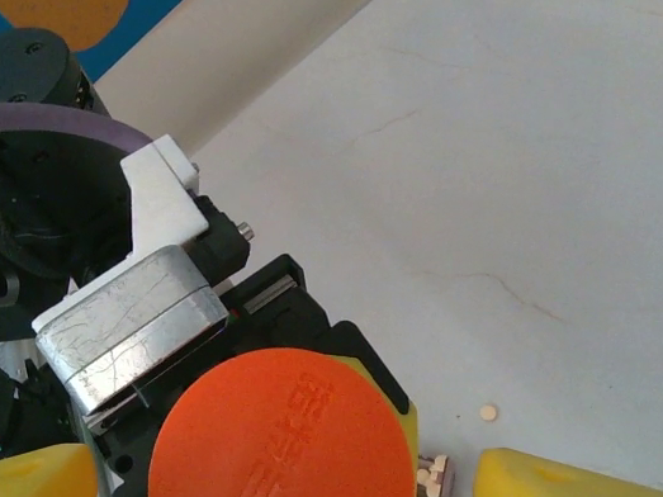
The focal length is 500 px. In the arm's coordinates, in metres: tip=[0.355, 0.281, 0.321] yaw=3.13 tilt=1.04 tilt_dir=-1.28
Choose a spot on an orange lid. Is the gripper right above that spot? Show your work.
Orange lid: pixel (280, 476)
Spot straight below the gripper: (284, 469)
Gap right in the picture ≈ 0.003 m
Gap up in the picture ≈ -0.003 m
Picture right, in the arm's axes = (cos(yaw), sin(yaw)) = (cos(3.13), sin(3.13)) = (-1.000, 0.012)
Picture up, in the arm's axes = (-sin(yaw), cos(yaw)) = (-0.012, -1.000)
Move = gap right × picture right + gap up × picture up = 0.003 × (-1.000, 0.012) + (-0.003) × (-0.012, -1.000) = (-0.003, 0.003) m
New position = tip + move = (0.355, 0.281) + (-0.003, 0.003) = (0.352, 0.284) m
Length of the move = √((-0.003)² + 0.003²) = 0.004 m
Lined up (within 0.02 m)? 0.004 < 0.02, so yes
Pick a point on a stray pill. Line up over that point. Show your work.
Stray pill: pixel (488, 412)
Spot straight below the gripper: (284, 469)
Gap right in the picture ≈ 0.016 m
Gap up in the picture ≈ 0.084 m
Picture right, in the arm's axes = (cos(yaw), sin(yaw)) = (cos(3.13), sin(3.13)) = (-1.000, 0.012)
Picture up, in the arm's axes = (-sin(yaw), cos(yaw)) = (-0.012, -1.000)
Move = gap right × picture right + gap up × picture up = 0.016 × (-1.000, 0.012) + 0.084 × (-0.012, -1.000) = (-0.017, -0.084) m
New position = tip + move = (0.355, 0.281) + (-0.017, -0.084) = (0.338, 0.197) m
Length of the move = √((-0.017)² + (-0.084)²) = 0.086 m
Lined up before moving (within 0.02 m)? 0.086 ≥ 0.02, so no
